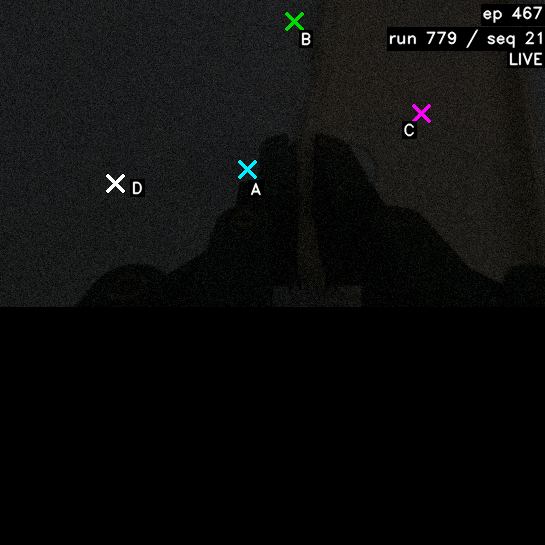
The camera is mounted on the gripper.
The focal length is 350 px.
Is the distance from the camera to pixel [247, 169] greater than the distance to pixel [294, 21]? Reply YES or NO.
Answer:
NO.
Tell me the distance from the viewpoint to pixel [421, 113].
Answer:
118 mm.
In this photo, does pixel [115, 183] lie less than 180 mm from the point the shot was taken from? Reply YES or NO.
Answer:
YES.
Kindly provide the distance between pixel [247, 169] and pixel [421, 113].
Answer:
62 mm.
